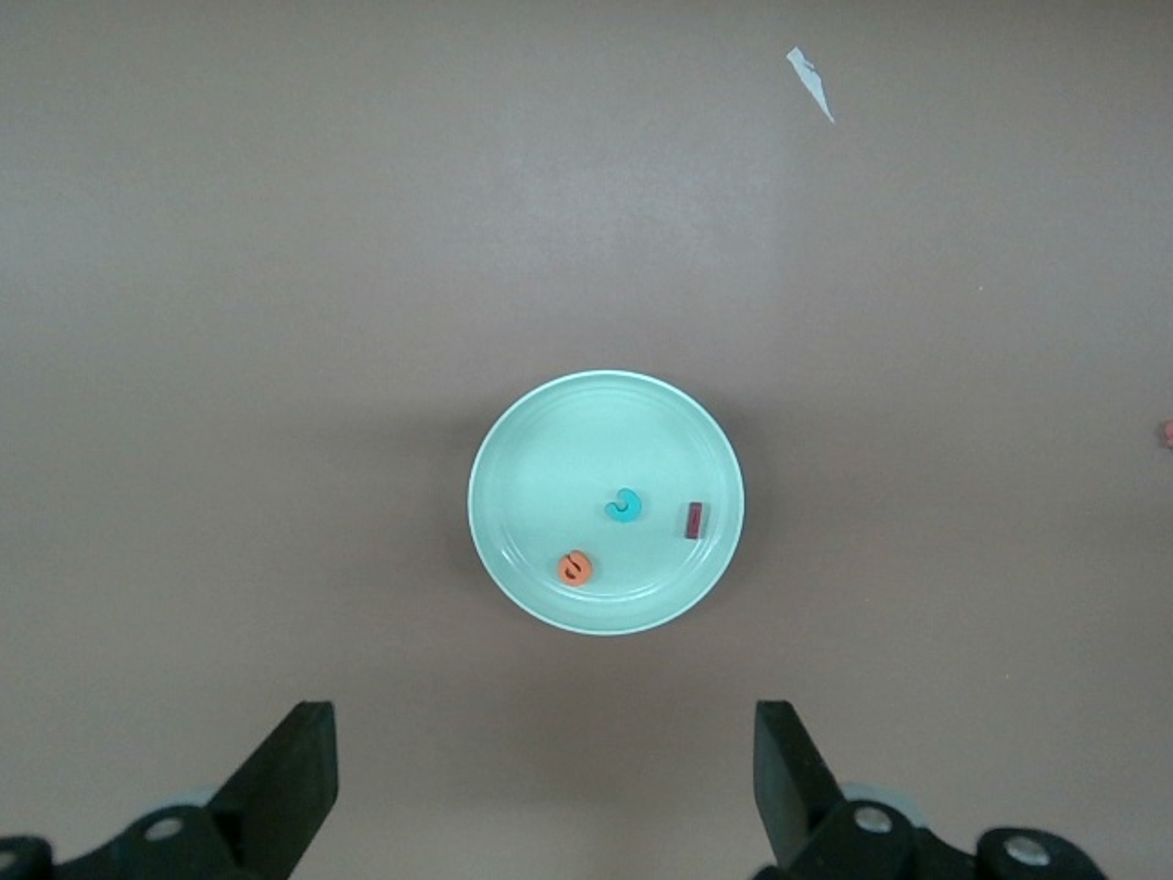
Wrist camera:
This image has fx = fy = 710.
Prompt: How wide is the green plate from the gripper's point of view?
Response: 19.7 cm

